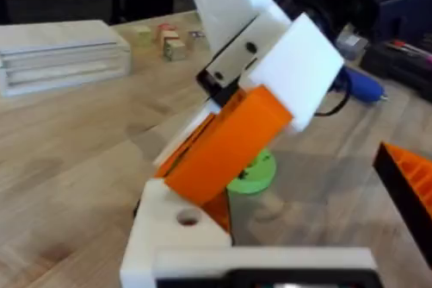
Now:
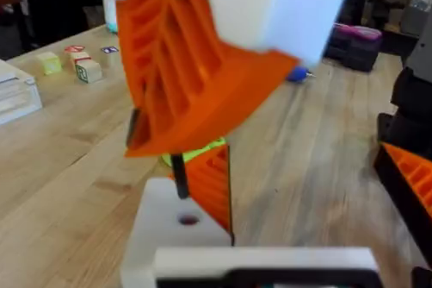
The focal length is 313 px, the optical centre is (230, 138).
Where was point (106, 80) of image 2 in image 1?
[187, 62]
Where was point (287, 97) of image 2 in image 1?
[356, 115]
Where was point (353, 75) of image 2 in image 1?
[430, 108]
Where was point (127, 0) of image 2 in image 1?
moved
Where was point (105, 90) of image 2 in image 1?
[184, 70]
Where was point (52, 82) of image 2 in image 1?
[140, 53]
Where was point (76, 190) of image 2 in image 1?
[144, 154]
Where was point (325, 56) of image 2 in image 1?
[404, 83]
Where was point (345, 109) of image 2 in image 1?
[415, 141]
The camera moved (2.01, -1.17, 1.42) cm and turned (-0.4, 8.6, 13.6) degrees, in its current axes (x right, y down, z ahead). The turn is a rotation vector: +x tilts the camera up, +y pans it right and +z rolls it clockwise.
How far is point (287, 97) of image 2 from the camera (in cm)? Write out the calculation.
In image 1: (356, 115)
Lens distortion: small
Without the rotation = (356, 115) rotated by (0.4, -8.6, -13.6) degrees = (296, 92)
Shift in x = 296 - 287 = 9 px, too small to triangulate
Estimated depth ≈ 60.7 cm
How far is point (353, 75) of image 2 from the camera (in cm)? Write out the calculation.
In image 1: (430, 108)
Lens distortion: small
Without the rotation = (430, 108) rotated by (0.4, -8.6, -13.6) degrees = (358, 71)
Shift in x = 358 - 353 = 5 px, too small to triangulate
Estimated depth ≈ 73.0 cm
